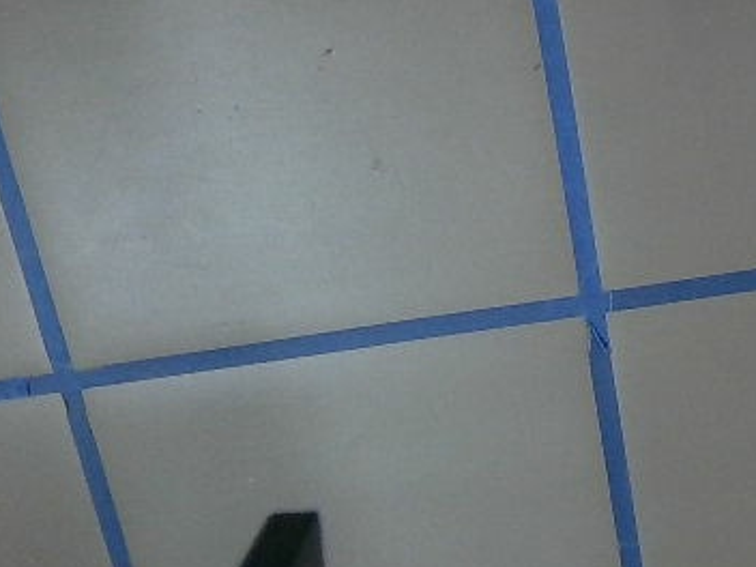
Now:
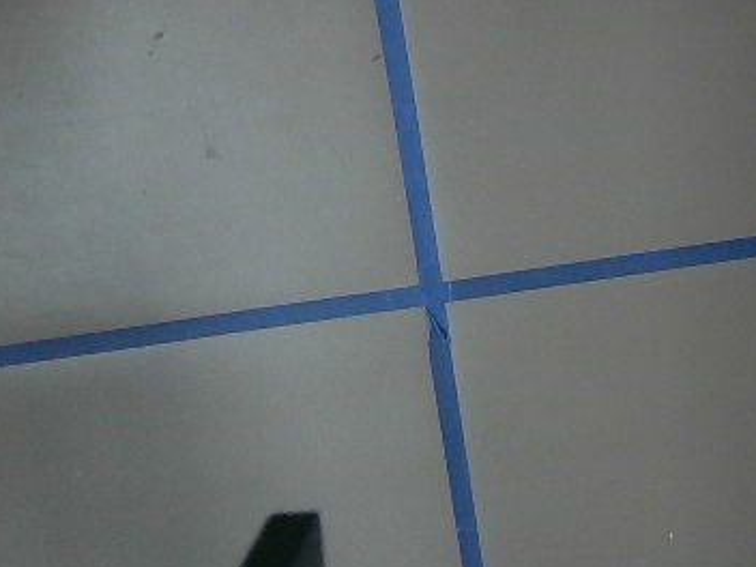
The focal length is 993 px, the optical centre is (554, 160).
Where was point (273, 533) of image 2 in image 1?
on the gripper
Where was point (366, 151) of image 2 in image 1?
[526, 161]
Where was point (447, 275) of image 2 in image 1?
[609, 285]
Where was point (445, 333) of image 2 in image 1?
[606, 344]
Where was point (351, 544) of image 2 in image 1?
[512, 557]
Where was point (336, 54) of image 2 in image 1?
[497, 65]
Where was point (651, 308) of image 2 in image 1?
out of view
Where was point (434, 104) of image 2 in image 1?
[594, 112]
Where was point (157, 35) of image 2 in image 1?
[326, 51]
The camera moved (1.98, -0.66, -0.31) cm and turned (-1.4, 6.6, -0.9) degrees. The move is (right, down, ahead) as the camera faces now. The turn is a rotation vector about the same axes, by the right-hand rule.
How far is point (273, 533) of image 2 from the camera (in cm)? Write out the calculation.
Match in image 1: it moves with the camera, so can't triangulate
Depth: about 13.7 cm
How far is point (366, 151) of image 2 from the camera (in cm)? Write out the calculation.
Match in image 1: (526, 161)
Lens distortion: small
Corrected for the turn = (526, 161) rotated by (1.4, -6.6, 0.9) degrees = (411, 135)
Parallax in x = 411 - 366 = 45 px
Pixels from centre = 411 - 554 = -143 px
Depth = (focal length * move right - pixels from centre * move ahead) / parallax = (993 * 1.98 - (-143) * (-0.31)) / 45 = (1966.14 - 44.33) / 45 = 1921.81 / 45 = 42.7 cm
